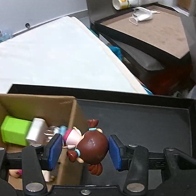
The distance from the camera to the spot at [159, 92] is 23.9 inches.
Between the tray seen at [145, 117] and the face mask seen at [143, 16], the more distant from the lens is the face mask.
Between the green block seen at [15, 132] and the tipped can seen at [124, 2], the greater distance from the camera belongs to the tipped can.
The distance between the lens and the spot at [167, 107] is 12.8 inches.
